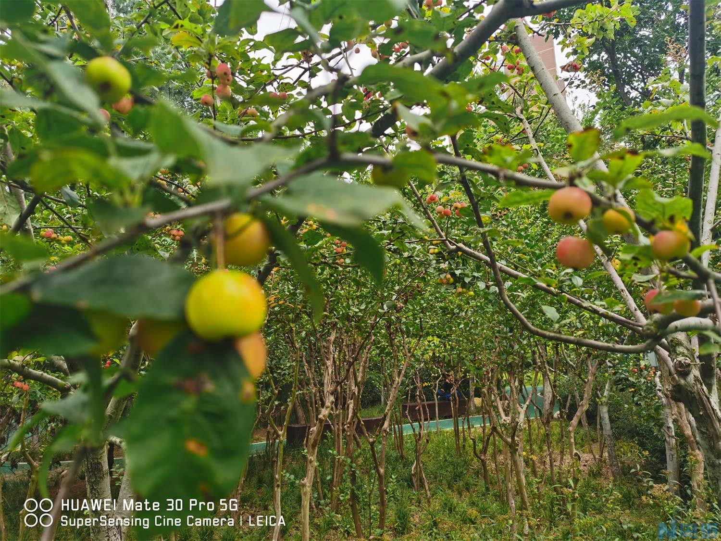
Which lies at a shorter distance from the camera: the cluster of crabapple fruit seen at (x=617, y=223) or the green apple seen at (x=108, y=78)? the green apple
Please tell me the depth of the tree trunk seen at (x=668, y=438) as seen from the camera. (Unit: cm) A rough figure will do. 258 centimetres
Less than 9 centimetres between the lens and the green leaf seen at (x=190, y=425)? nope
What depth does the camera see the fruit stem seen at (x=219, y=240) at (cm)? A rough figure will do. 22 centimetres
